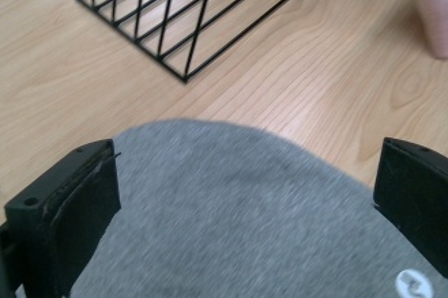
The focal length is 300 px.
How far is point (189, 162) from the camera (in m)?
0.197
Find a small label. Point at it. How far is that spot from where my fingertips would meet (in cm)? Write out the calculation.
Where the fingertips would meet: at (239, 154), depth ≈ 11.4 cm
Small label: at (413, 283), depth ≈ 16.3 cm
Ahead = object depth - fingertip depth = 16.3 - 11.4 = 4.9 cm
Right of the fingertips ≈ 10.1 cm
Down from the fingertips ≈ 7.5 cm
Distance = √(ahead² + right² + down²) = √(4.9² + 10.1² + 7.5²) = 13.5 cm
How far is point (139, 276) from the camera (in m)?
0.169
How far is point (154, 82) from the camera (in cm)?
24.0
